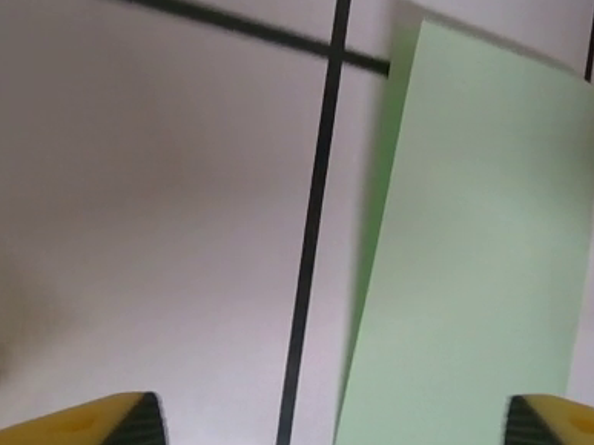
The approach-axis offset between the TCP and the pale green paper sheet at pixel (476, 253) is 3.1 in.
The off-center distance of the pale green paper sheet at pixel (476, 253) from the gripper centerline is 1.6 in to the right.
